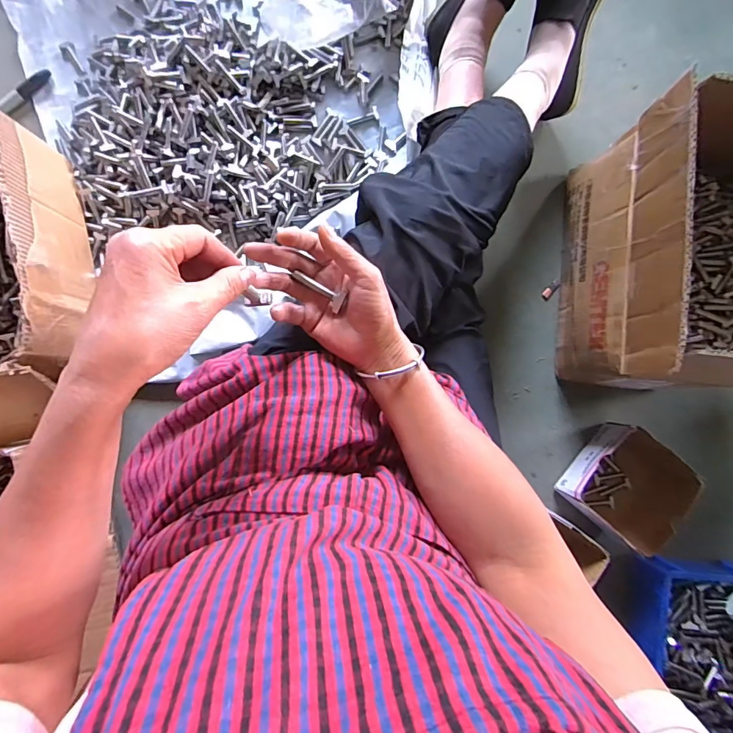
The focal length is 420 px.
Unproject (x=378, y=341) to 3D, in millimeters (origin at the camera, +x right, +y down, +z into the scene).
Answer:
(11, -21, 370)

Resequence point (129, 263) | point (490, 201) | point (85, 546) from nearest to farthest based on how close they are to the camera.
point (129, 263) < point (85, 546) < point (490, 201)

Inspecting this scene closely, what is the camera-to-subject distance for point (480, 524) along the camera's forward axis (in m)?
0.342

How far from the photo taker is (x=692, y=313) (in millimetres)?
617

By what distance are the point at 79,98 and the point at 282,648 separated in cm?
86.0

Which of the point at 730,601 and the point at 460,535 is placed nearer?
the point at 460,535

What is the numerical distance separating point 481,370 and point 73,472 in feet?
1.296

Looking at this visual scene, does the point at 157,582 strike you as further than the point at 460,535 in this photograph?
No

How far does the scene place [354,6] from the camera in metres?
0.621

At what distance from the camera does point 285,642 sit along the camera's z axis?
0.183m

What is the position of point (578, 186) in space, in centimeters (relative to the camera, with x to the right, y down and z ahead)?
(33.0, -28.0, 66.1)

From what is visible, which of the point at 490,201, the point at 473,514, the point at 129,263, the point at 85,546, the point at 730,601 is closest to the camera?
the point at 129,263

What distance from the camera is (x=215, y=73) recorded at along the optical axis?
0.635 m

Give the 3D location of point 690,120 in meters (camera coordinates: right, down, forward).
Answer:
(0.339, -0.259, 0.445)

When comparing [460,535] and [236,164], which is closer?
[460,535]

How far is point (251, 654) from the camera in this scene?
177 mm

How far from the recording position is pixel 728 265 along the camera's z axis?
0.596 metres

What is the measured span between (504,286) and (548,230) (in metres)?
0.123

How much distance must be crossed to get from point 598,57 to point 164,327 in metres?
0.918

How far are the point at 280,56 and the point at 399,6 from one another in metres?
0.222

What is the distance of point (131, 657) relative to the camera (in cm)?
18.3

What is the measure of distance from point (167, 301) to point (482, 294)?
0.587m

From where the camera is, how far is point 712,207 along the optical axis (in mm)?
608
